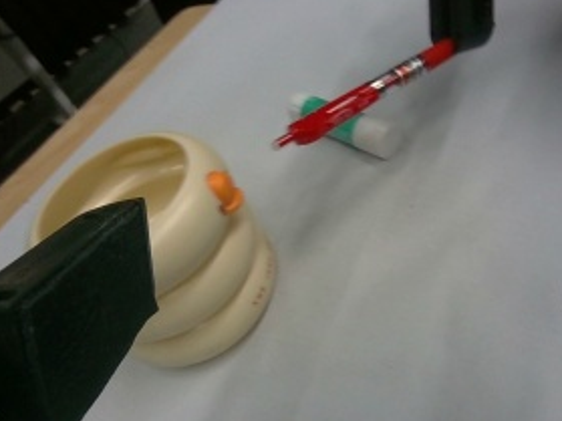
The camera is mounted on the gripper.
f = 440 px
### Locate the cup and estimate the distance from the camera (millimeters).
(x=166, y=250), 193 mm

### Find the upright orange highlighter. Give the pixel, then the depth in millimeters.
I can't see the upright orange highlighter here.

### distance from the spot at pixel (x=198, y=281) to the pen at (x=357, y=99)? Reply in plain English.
About 120 mm, straight-line.

